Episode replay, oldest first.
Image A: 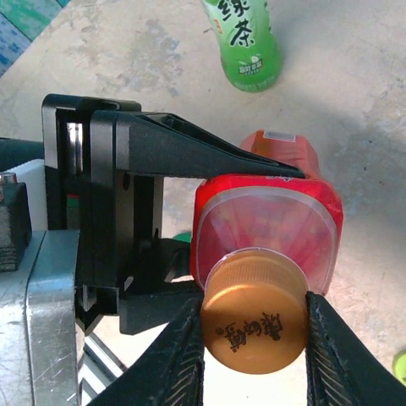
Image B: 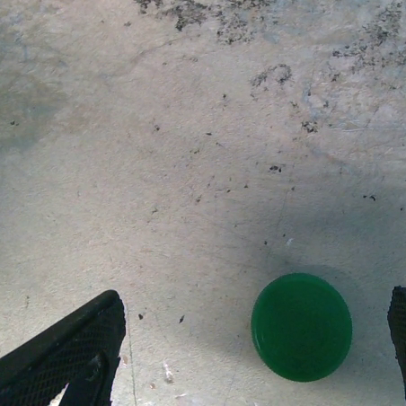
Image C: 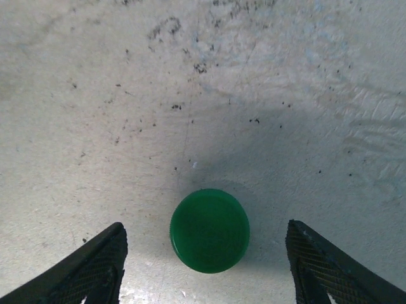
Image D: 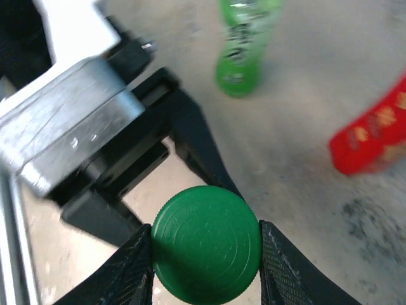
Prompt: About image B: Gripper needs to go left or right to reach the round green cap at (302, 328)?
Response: Right.

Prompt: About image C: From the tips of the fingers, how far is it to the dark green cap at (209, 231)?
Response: 0.023 meters.

